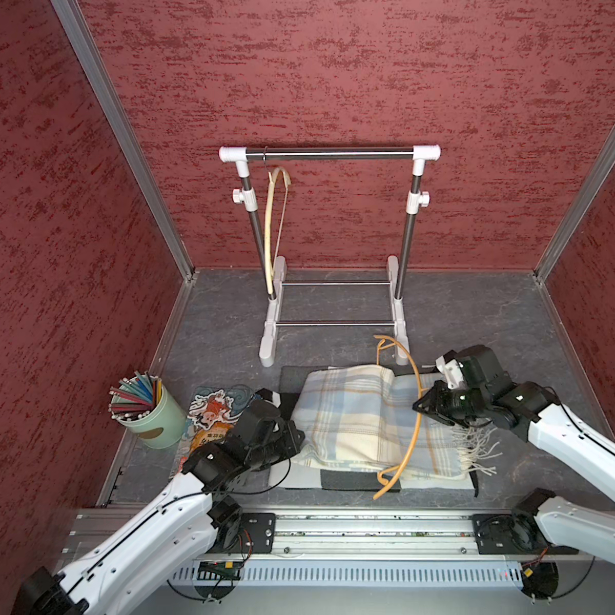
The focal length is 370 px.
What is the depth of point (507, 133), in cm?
91.1
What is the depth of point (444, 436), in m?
0.86
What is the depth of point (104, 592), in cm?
43.2
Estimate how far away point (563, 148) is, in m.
0.94
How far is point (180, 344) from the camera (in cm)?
105.4
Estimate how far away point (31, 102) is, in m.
0.66
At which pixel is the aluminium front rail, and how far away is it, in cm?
(306, 536), 76.8 cm
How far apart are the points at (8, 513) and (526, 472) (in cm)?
99.5
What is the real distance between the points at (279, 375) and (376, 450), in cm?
33.8
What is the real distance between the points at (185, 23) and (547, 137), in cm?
85.1
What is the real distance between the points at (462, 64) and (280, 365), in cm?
82.9
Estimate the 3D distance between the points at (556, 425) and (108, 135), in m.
1.08
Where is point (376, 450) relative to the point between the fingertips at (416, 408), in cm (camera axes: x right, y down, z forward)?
-8.6, 8.3, -1.5
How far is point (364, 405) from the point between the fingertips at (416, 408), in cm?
13.2
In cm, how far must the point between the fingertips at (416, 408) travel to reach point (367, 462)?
15.1
